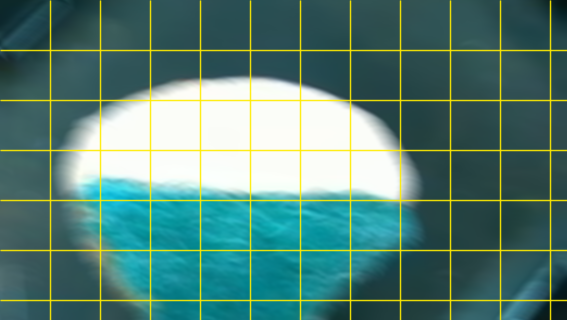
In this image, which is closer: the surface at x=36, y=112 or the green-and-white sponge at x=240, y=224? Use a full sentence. In this photo, of the surface at x=36, y=112 and the green-and-white sponge at x=240, y=224, the one closer to the camera is the green-and-white sponge at x=240, y=224.
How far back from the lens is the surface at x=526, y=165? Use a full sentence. The range from the camera to the surface at x=526, y=165 is 21.7 cm.
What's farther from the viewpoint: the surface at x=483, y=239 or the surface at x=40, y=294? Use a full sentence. Of the two, the surface at x=483, y=239 and the surface at x=40, y=294, the farther is the surface at x=483, y=239.
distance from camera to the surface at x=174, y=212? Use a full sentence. From where the picture was taken, the surface at x=174, y=212 is about 7.0 cm away.
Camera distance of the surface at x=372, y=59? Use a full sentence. Along the camera's viewing axis, the surface at x=372, y=59 is 20.4 cm out.
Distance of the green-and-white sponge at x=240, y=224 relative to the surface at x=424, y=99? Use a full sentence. In the real scene, the surface at x=424, y=99 and the green-and-white sponge at x=240, y=224 are separated by 14.8 cm, point to point.
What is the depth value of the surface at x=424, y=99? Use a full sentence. The distance from the camera to the surface at x=424, y=99 comes out to 20.8 cm.
